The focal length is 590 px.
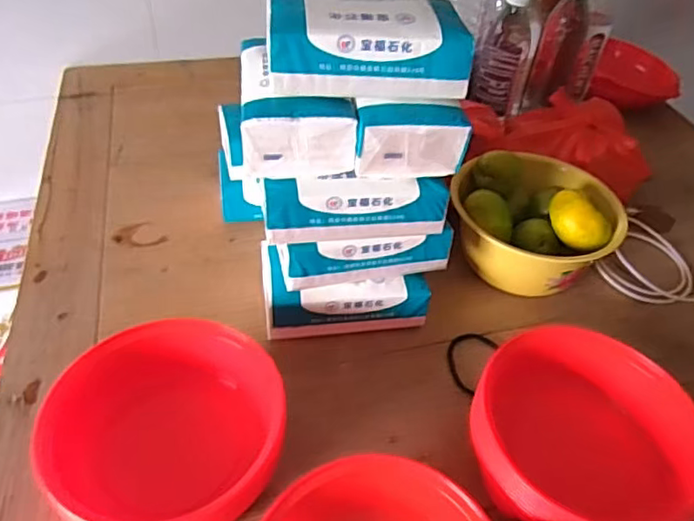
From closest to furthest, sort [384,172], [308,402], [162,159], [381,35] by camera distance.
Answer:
[381,35] < [384,172] < [308,402] < [162,159]

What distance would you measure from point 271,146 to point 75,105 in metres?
0.572

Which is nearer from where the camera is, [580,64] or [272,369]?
[272,369]

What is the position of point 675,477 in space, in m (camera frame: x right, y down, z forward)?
(0.243, 0.160, 0.440)

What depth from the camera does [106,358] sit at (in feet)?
1.524

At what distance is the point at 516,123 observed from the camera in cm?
81.8

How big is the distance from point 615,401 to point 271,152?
0.342m

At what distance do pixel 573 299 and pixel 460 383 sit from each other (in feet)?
0.592

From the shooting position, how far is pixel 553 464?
46.8 cm

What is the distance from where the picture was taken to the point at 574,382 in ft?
1.605

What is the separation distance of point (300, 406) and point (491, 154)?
0.344m

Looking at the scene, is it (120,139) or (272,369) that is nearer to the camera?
(272,369)

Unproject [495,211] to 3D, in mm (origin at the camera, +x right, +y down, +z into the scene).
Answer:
(156, -52, 619)

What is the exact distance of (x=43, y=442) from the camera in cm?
42.0

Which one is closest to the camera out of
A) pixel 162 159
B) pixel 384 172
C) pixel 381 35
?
pixel 381 35

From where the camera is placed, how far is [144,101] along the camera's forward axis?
2.999ft

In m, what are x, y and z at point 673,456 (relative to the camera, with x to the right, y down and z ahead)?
(0.246, 0.147, 0.448)

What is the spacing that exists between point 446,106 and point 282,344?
27.4 cm

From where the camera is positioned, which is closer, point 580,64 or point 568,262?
point 568,262

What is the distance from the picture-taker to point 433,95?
0.468 meters

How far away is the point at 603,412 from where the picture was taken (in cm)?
48.0

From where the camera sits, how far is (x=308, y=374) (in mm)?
564

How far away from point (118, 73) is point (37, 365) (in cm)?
58.6
